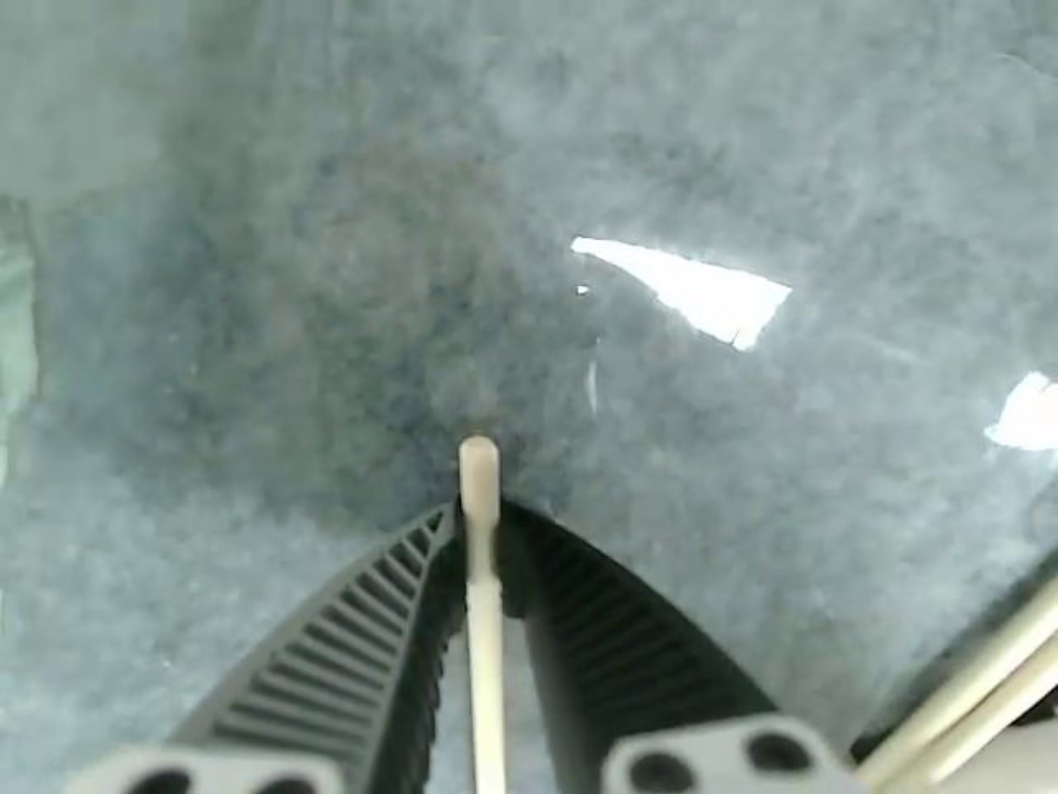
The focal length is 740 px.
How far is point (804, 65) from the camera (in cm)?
9.0
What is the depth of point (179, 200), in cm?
9.2
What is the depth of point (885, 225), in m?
0.102
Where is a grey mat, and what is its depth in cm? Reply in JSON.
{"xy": [333, 250], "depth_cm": 9.6}
